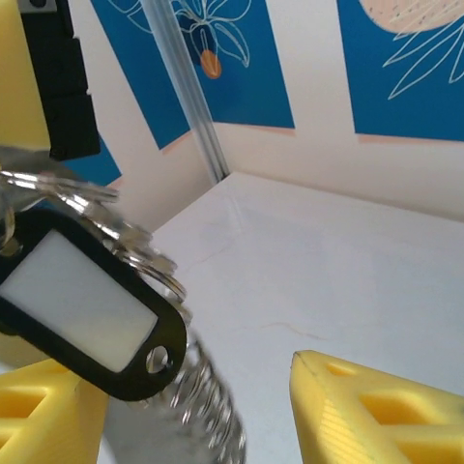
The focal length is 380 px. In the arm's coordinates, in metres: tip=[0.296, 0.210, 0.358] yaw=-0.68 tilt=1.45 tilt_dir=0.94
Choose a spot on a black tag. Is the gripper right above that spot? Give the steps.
Black tag: pixel (80, 307)
Going straight down, the gripper lands at: (199, 367)
Gap right in the picture ~ -0.010 m
Gap up in the picture ~ -0.010 m, ignoring height (the point only appears above the landing spot because of the viewpoint)
Picture right, in the arm's axes = (cos(yaw), sin(yaw)) = (cos(-0.68), sin(-0.68)) = (0.778, -0.629)
Picture up, in the arm's axes = (-sin(yaw), cos(yaw)) = (0.629, 0.778)
Move = gap right * picture right + gap up * picture up = -0.010 * (0.778, -0.629) + (-0.010) * (0.629, 0.778) = (-0.014, -0.001) m
Goal = tip + move = (0.296, 0.210) + (-0.014, -0.001) = (0.282, 0.209) m
Length of the move = sqrt((-0.014)**2 + (-0.001)**2) = 0.014 m
Lined up (within 0.02 m)? 0.014 < 0.02, so yes
